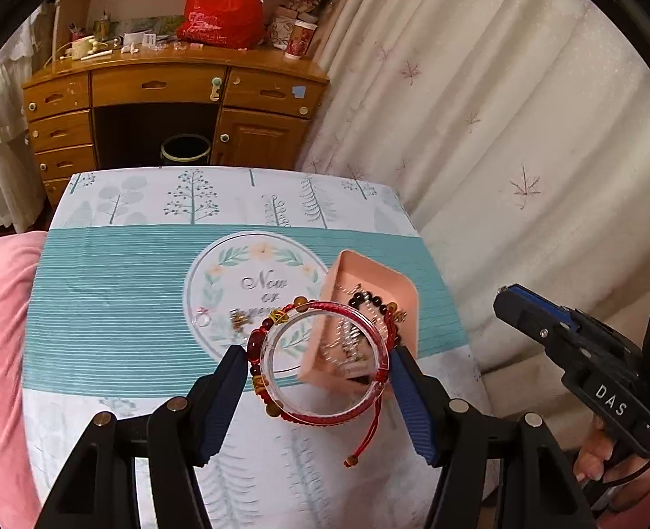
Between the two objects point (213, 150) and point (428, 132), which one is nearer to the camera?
point (428, 132)

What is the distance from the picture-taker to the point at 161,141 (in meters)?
1.076

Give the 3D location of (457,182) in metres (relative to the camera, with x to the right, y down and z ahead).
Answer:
(0.270, -0.171, 0.498)

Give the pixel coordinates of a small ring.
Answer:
[204, 319]

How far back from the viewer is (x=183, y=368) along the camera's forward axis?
0.805ft

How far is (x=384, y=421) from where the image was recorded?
0.965 feet

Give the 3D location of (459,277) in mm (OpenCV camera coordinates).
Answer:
(252, 21, 469)

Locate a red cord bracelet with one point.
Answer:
(271, 340)

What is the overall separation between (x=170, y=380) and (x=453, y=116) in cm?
64.2

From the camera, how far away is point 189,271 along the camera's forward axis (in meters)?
0.312

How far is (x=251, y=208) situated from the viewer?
40.8 cm

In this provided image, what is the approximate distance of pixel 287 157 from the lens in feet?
3.437

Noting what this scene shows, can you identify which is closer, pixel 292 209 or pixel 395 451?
pixel 395 451

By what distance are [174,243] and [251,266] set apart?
0.110 metres

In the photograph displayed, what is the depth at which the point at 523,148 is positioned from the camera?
1.022 feet

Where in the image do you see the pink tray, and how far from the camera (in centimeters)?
(398,287), 39.6 centimeters

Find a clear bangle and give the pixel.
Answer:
(325, 367)

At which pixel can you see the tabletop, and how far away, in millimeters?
[116,300], 250 millimeters

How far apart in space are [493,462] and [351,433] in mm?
289

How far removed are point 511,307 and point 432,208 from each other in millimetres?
464

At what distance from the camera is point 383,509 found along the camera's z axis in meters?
0.223

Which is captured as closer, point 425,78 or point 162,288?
point 162,288
